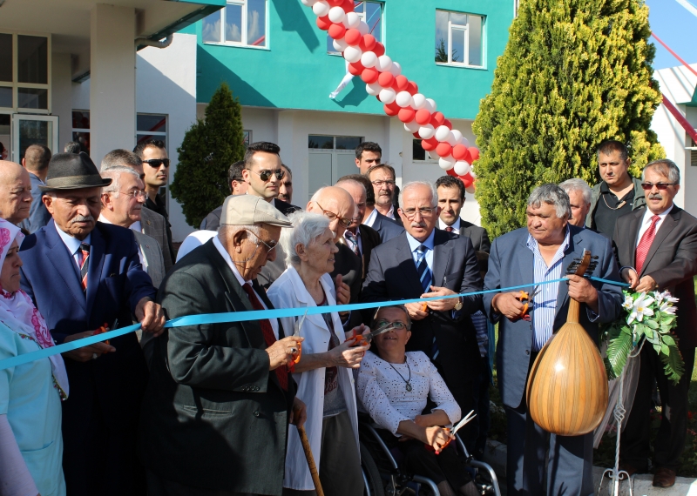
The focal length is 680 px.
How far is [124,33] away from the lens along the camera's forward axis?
988cm

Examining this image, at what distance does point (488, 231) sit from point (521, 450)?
4.21 m

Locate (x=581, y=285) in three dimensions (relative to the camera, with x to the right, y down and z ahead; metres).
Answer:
(1.43, 0.23, 4.15)

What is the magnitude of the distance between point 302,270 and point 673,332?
3.07 metres

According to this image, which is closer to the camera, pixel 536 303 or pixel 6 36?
pixel 536 303

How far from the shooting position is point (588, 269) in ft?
14.0

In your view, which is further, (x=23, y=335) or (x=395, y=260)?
(x=395, y=260)

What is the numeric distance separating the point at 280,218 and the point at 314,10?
42.7 feet

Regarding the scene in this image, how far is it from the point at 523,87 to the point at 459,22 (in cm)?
1326

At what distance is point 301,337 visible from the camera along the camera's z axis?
342 centimetres

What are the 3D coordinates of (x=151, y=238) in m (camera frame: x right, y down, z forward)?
(-1.27, -0.06, 4.34)

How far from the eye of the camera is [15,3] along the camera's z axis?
9.62m

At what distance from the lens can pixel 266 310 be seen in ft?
10.6

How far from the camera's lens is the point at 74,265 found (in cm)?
334

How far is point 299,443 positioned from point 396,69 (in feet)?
44.3

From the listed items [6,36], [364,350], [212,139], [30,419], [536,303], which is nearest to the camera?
[30,419]

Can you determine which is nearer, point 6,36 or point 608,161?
point 608,161

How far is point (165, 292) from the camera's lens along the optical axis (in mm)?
3014

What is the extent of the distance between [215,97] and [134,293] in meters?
12.1

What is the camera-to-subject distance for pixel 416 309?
4.43 m

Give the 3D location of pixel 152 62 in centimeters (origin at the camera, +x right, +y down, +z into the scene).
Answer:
(-425, -403, 1463)

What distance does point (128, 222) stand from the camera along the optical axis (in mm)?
4250

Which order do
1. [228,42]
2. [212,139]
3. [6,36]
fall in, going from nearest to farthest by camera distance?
[6,36], [212,139], [228,42]
